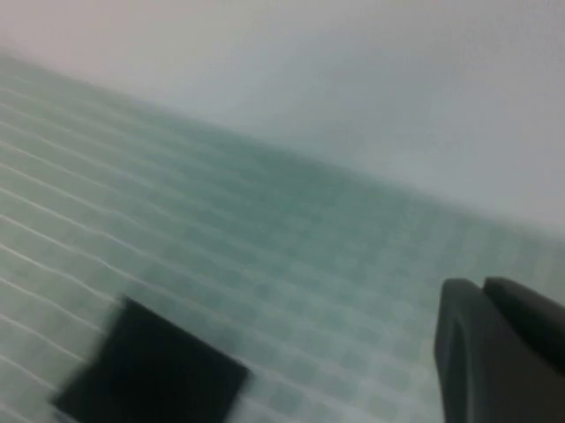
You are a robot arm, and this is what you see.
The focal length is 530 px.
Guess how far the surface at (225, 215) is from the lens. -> 29.6 in
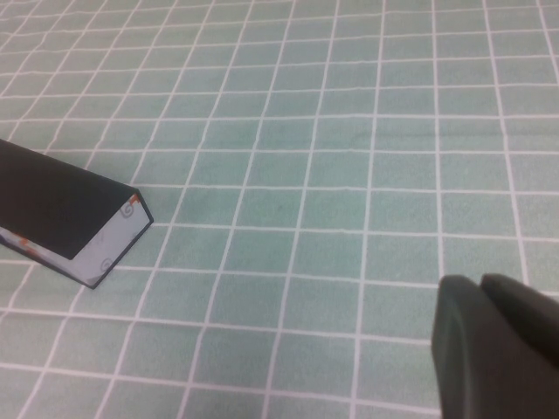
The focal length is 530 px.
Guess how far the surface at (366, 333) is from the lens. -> 12.5 in
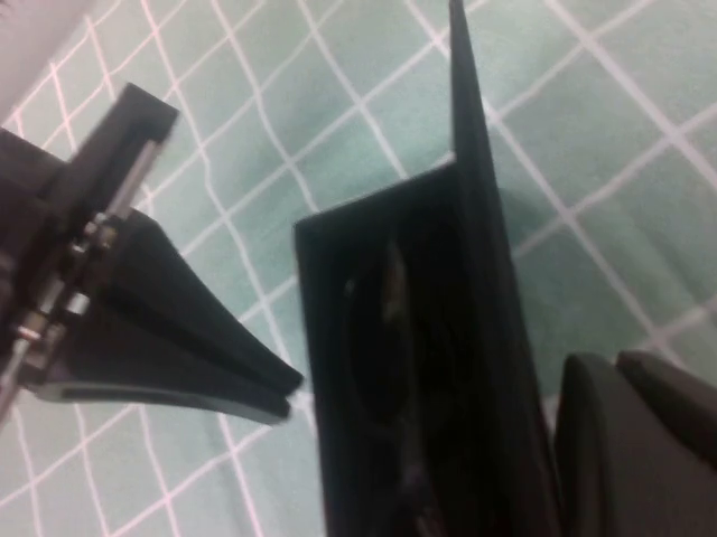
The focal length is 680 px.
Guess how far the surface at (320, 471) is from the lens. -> 9.8 in
